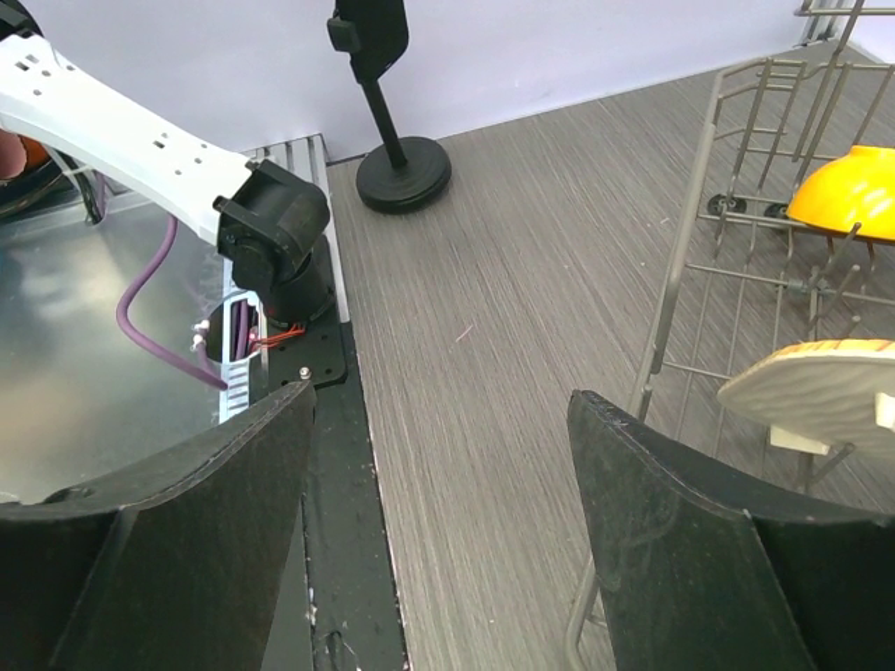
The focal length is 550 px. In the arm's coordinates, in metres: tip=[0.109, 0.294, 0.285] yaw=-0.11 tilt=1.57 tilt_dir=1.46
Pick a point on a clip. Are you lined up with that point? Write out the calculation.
Clip: pixel (367, 28)
Spot straight below the gripper: (497, 626)
Error right in the image ≈ -0.075 m
Error up in the image ≈ 0.402 m
Image right, in the arm's axes = (cos(yaw), sin(yaw)) = (cos(-0.11), sin(-0.11)) = (0.994, -0.110)
Image up, in the arm's axes = (-sin(yaw), cos(yaw)) = (0.110, 0.994)
Move = error right × image right + error up × image up = -0.075 × (0.994, -0.110) + 0.402 × (0.110, 0.994) = (-0.030, 0.408) m
Target = tip + move = (0.109, 0.294) + (-0.030, 0.408) = (0.079, 0.702) m
Length of the move = √((-0.030)² + 0.408²) = 0.409 m
Lined up (within 0.02 m)? 0.409 ≥ 0.02, so no
